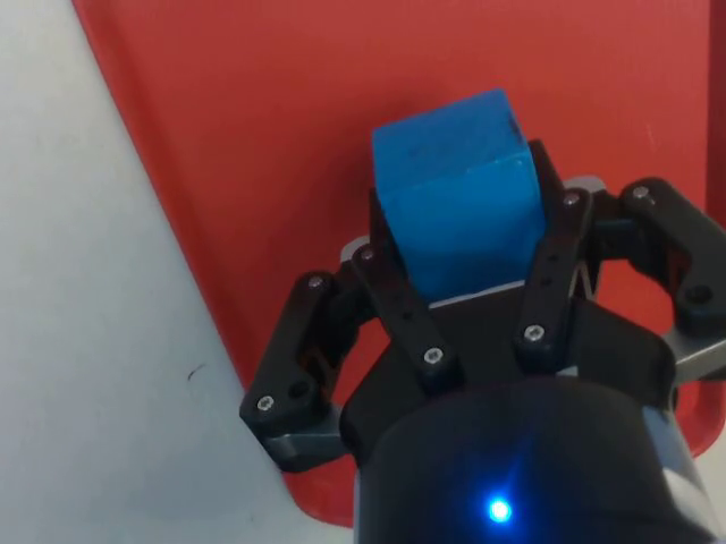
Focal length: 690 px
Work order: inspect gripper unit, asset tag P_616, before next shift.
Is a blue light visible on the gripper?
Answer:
Yes, it's lit.
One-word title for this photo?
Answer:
Grasp
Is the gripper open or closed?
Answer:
The gripper is partly open, with its fingers closed around a block.
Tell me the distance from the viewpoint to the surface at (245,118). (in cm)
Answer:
30.3cm.
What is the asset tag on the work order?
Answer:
The asset tag is P_616.
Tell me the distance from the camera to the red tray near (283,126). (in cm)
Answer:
It's 30.5cm away.
